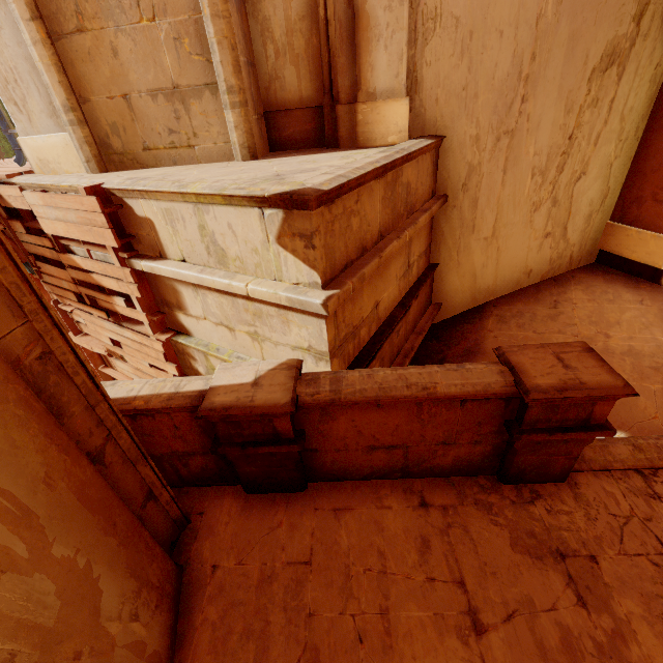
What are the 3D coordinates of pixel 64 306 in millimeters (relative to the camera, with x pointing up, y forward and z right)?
(487, 6359, -5117)

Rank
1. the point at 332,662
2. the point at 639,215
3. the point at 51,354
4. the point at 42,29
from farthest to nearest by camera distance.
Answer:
the point at 639,215 > the point at 42,29 > the point at 332,662 > the point at 51,354

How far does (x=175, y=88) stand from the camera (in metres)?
4.54

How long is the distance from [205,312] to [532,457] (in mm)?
3989

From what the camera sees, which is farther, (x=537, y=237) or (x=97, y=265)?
(x=537, y=237)

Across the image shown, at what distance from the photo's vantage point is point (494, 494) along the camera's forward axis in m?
2.94

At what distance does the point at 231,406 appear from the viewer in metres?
2.45

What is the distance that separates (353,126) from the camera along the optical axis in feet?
16.2

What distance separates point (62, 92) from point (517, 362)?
259 inches

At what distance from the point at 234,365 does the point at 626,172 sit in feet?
26.7

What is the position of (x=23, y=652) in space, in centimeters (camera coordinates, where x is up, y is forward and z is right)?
(-116, 120, -112)

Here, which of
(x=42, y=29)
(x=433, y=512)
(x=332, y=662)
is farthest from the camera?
(x=42, y=29)

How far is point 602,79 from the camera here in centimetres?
534

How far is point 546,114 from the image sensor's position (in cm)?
542

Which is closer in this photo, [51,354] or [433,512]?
[51,354]

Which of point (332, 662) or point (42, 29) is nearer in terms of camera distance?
point (332, 662)

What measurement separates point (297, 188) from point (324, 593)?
3155 mm

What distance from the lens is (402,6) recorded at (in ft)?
13.5

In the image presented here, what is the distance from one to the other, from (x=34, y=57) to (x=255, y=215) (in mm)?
4327

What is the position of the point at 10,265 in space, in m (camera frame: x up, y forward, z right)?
(0.31, 1.54, -1.49)

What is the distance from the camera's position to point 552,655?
6.87 ft

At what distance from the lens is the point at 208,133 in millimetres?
4816

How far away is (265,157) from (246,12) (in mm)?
1857
